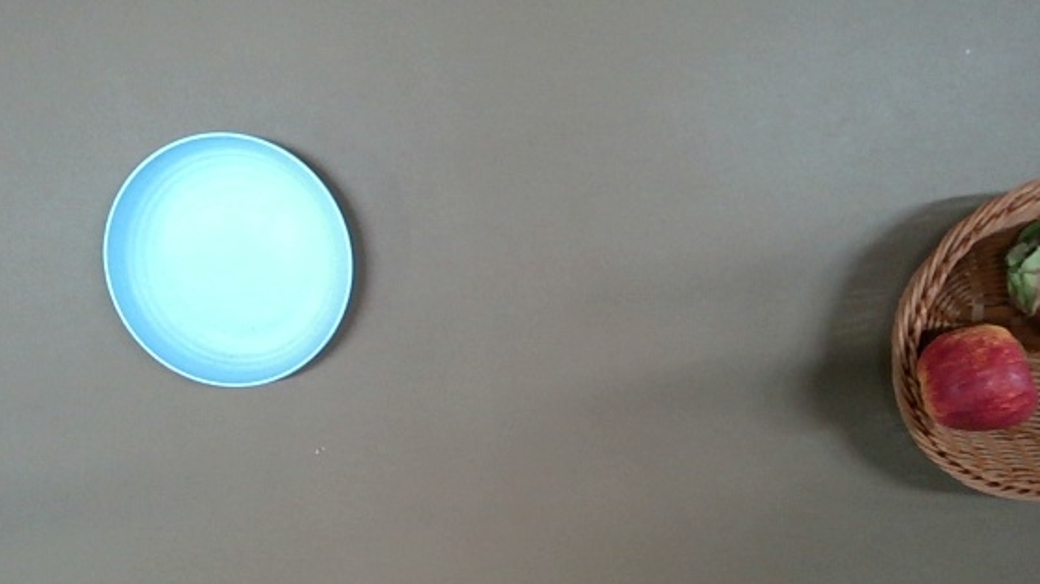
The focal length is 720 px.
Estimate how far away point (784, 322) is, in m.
0.59
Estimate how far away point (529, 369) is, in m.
0.60
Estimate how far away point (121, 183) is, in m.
0.58
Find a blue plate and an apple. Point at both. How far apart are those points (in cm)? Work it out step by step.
Blue plate: pixel (226, 240), depth ~ 58.2 cm
Apple: pixel (977, 385), depth ~ 47.0 cm
Gap in the image plane ~ 54.3 cm
Depth gap = 58.2 - 47.0 = 11.2 cm
Distance = sqrt(gap in the image plane**2 + depth gap**2) = sqrt(54.3**2 + 11.2**2) = 55.4 cm
